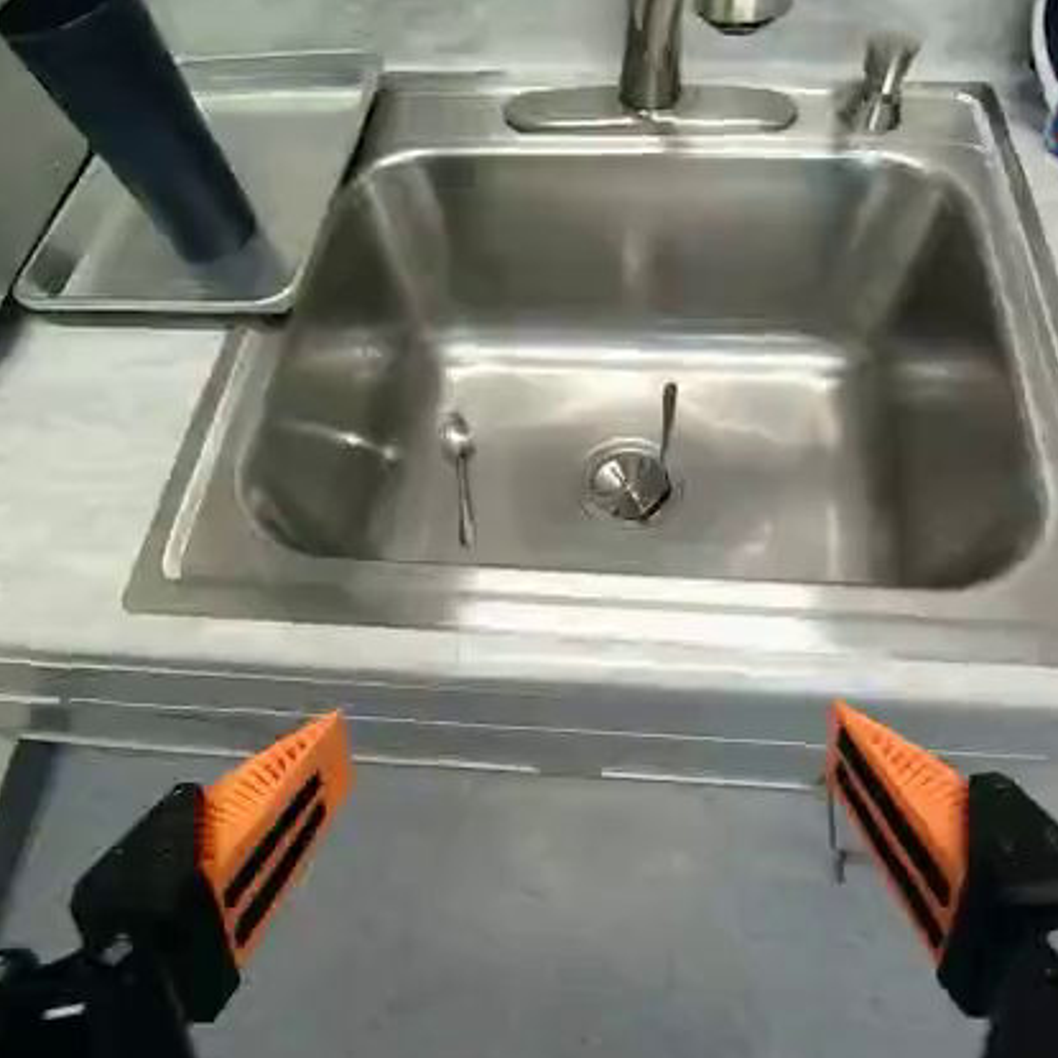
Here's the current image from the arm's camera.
- Measure the width of the drain from the image. Reply in plain English.
- The real-world width of the drain is close to 0.088 m.
- distance from camera to the metal tray? Reply in plain English.
- The depth of the metal tray is 0.575 m.
- What is the Euclidean distance between the faucet at pixel (659, 108) and the metal tray at pixel (286, 115)? Reply in plain English.
- The distance from the faucet at pixel (659, 108) to the metal tray at pixel (286, 115) is 0.353 m.
- Give an estimate of the distance between the dark cup at pixel (82, 31) and the drain at pixel (630, 485). Reply in plain English.
- Taking depth into account, the dark cup at pixel (82, 31) and the drain at pixel (630, 485) are 0.510 m apart.
